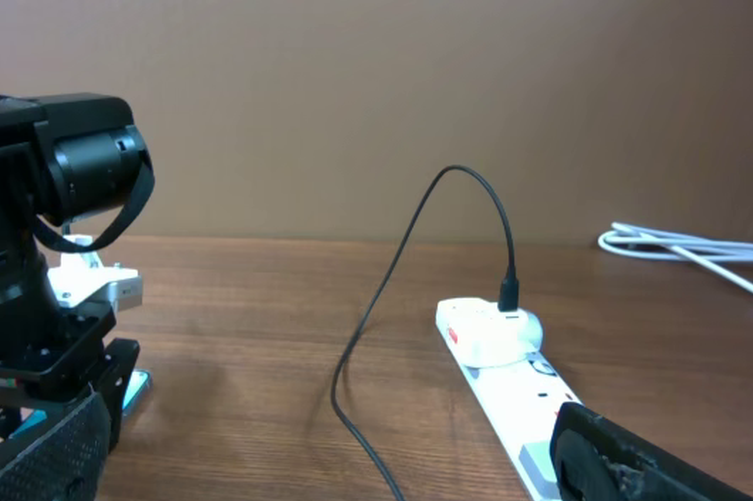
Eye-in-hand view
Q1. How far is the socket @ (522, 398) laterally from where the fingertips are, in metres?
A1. right 0.136 metres

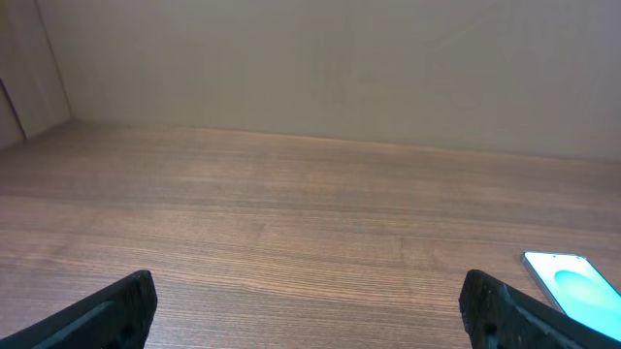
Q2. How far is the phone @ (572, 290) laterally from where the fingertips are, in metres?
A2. right 0.264 metres

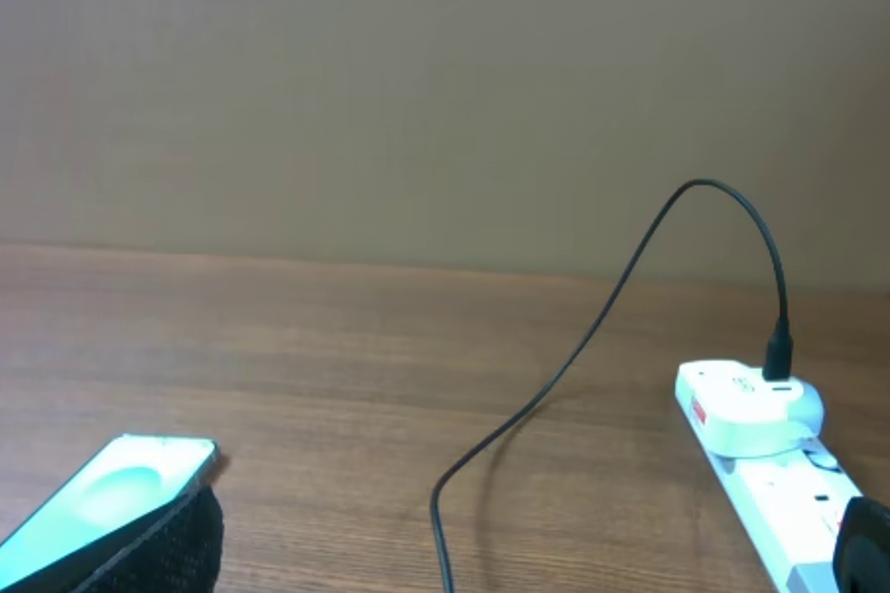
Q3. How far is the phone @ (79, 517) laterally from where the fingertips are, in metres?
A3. left 0.233 metres

